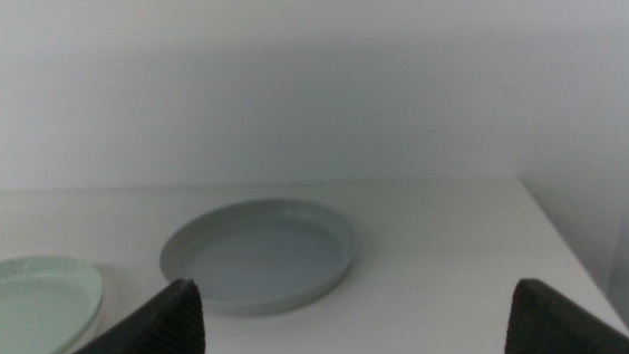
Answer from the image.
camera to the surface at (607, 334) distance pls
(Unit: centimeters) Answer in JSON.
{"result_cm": 8.7}
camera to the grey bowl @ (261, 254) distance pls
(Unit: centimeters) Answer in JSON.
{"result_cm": 49.7}
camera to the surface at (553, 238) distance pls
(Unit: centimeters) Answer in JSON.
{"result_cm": 51.0}
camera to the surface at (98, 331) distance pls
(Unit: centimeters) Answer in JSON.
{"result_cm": 41.4}
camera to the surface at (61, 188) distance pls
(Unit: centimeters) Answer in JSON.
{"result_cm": 69.6}
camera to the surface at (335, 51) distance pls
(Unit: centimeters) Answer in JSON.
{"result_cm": 59.9}
